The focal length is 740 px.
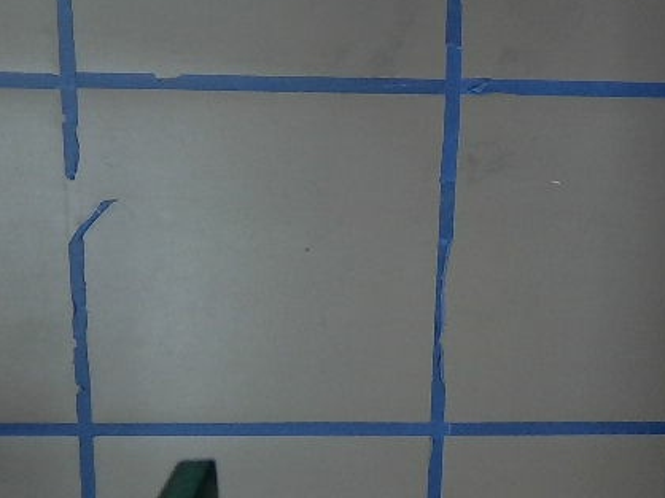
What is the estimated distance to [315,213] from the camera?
0.491 m

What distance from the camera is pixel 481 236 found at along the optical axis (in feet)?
1.615

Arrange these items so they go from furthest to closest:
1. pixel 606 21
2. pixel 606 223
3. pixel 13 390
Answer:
pixel 13 390, pixel 606 223, pixel 606 21

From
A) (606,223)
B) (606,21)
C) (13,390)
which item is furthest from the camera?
(13,390)

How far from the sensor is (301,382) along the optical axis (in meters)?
0.517

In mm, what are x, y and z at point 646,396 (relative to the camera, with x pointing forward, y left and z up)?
(516, -223, -105)

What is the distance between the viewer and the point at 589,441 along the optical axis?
52.4 cm

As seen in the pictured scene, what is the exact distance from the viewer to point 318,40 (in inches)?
18.33

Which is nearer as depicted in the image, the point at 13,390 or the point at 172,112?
the point at 172,112

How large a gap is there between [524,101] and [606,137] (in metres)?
0.061

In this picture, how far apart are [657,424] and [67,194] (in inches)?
17.15

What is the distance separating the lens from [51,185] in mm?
489

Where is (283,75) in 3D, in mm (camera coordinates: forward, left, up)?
(471, 31, 111)

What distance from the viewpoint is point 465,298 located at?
1.647 feet

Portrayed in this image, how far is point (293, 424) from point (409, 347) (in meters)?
0.097

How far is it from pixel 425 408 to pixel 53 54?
339mm

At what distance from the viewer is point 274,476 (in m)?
0.532

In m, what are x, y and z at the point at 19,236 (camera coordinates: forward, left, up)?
(0.497, 0.204, 0.009)

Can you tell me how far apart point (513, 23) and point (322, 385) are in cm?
27.5

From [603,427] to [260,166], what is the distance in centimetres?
30.3

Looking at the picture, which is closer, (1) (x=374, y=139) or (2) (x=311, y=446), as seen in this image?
(1) (x=374, y=139)

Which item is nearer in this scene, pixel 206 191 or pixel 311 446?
pixel 206 191

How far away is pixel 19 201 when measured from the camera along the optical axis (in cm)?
49.2
